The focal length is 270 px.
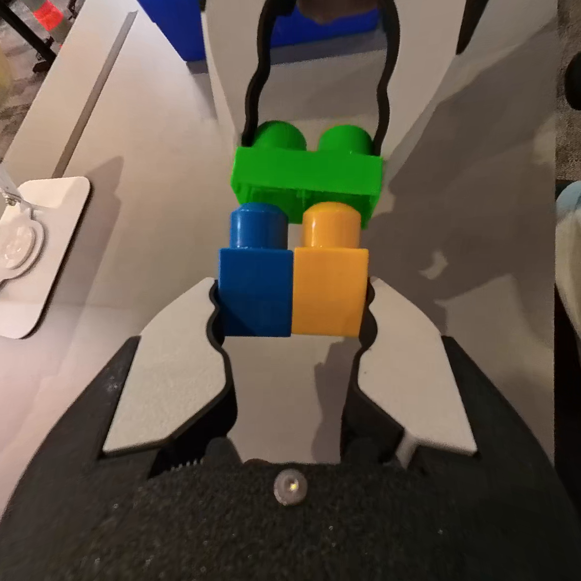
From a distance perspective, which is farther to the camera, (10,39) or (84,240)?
(10,39)

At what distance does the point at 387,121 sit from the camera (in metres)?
0.116

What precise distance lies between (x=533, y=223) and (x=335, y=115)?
0.674ft

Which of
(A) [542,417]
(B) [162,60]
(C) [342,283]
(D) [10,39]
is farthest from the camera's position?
(D) [10,39]

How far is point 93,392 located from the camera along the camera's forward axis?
7.0 centimetres

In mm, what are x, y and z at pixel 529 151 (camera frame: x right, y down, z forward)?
(188, -108, 213)

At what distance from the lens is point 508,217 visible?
0.204 m

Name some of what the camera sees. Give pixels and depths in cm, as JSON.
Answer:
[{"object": "green two-stud block", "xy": [306, 175], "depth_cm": 11.5}, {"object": "blue block", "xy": [256, 291], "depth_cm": 11.5}, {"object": "grey table", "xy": [153, 149], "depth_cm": 36.4}, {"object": "yellow block", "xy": [329, 291], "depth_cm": 11.4}]

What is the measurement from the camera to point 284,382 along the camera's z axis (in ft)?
0.719

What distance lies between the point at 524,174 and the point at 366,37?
232mm

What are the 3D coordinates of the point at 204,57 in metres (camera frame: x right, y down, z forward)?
(-0.117, -0.317, 0.383)

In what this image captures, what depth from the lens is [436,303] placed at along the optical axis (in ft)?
0.661

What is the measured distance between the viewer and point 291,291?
0.115m

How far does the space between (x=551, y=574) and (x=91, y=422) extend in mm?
91

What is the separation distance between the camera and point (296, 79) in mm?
319

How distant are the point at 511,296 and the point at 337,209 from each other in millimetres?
157

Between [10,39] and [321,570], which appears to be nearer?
[321,570]

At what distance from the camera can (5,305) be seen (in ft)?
1.169
